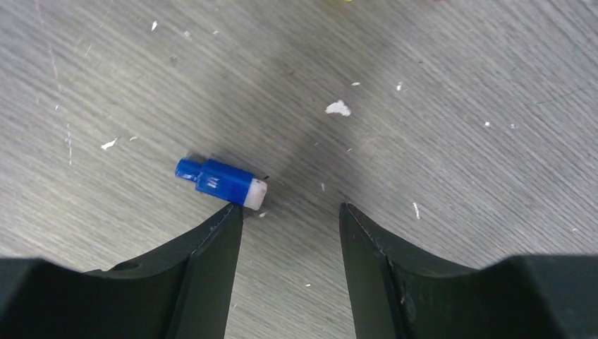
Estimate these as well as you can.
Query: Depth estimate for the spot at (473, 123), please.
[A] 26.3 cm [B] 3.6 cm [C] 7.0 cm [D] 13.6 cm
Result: D
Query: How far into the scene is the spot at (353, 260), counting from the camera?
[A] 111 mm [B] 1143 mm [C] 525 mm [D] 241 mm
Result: A
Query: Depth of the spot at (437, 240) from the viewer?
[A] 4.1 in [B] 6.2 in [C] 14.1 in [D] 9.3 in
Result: B
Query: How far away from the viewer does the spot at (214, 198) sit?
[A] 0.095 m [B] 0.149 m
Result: B
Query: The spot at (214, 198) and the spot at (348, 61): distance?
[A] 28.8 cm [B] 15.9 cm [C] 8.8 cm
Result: C
